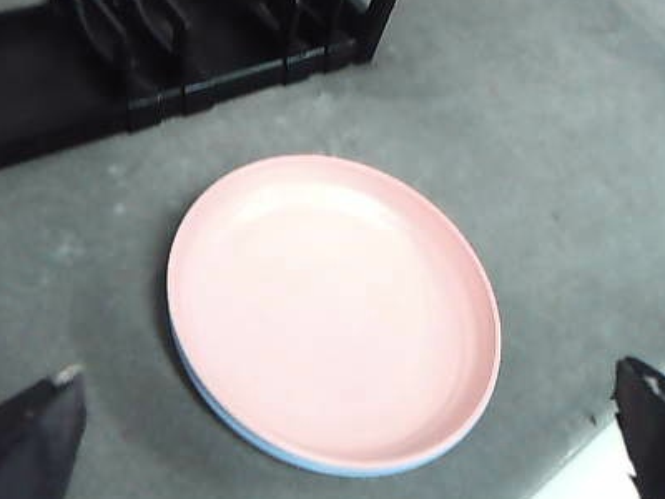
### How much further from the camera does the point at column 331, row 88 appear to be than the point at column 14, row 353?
7.4 in.

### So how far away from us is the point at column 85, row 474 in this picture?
15.0 in.

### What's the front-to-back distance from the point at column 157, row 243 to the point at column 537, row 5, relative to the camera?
10.9 in.

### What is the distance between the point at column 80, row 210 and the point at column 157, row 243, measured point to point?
2.0 in.

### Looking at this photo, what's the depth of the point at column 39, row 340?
16.2 in.

